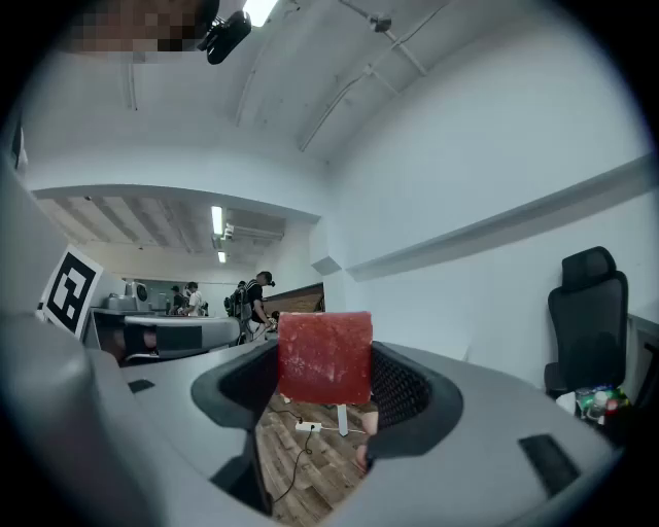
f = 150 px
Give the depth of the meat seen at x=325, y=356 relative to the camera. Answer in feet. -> 0.3 feet
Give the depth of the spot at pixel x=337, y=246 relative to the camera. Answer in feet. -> 5.5 feet
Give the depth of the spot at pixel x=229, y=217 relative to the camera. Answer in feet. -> 10.1 feet
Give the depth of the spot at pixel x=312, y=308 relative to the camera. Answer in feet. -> 8.2 feet
